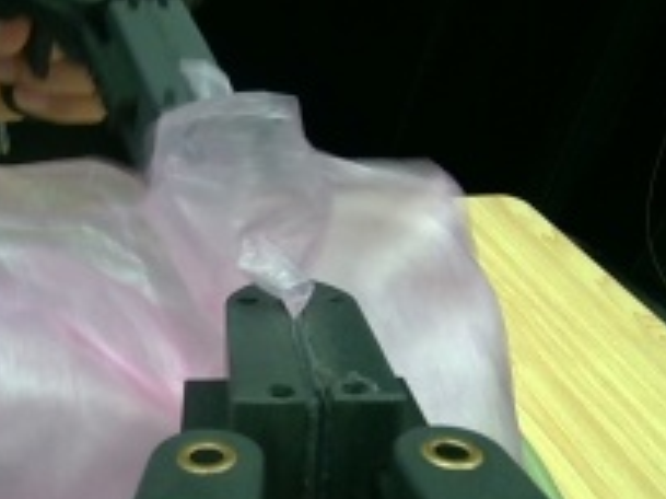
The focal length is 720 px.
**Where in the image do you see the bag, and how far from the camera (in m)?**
x=277, y=277, 0.12 metres

